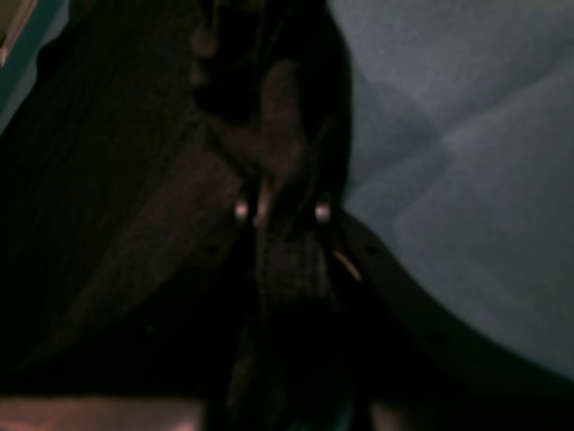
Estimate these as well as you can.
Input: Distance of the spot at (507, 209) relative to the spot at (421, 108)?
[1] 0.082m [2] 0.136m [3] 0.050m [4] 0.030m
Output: 3
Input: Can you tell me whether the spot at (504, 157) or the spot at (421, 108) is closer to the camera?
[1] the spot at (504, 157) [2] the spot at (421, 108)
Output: 1
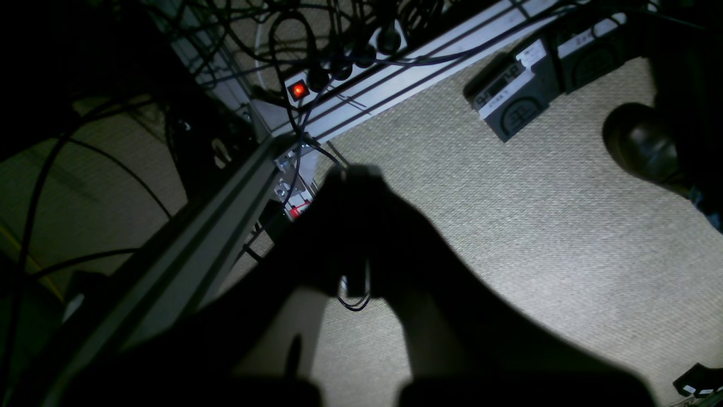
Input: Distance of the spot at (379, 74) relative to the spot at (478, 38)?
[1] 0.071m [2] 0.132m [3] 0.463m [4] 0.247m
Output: 2
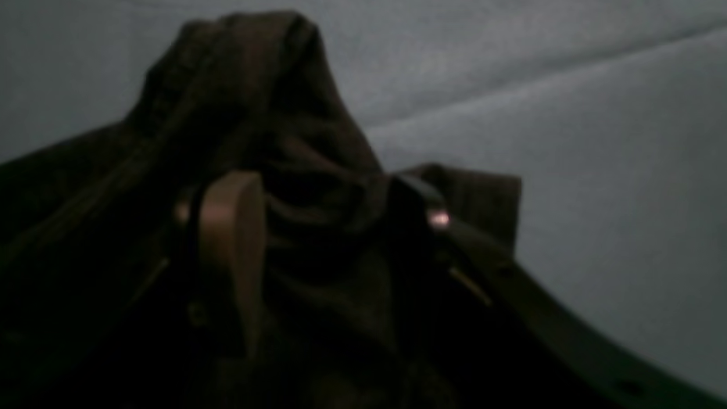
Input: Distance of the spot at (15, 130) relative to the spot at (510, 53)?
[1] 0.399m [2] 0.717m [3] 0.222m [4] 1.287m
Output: 3
